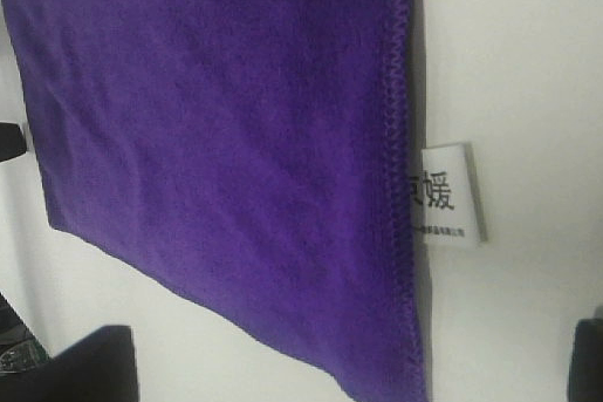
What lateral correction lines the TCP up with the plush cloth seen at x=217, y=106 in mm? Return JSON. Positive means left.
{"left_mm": 45}
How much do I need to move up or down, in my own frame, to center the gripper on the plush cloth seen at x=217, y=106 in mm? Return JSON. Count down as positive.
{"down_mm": -34}
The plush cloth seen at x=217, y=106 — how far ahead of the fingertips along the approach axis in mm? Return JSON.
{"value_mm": 101}
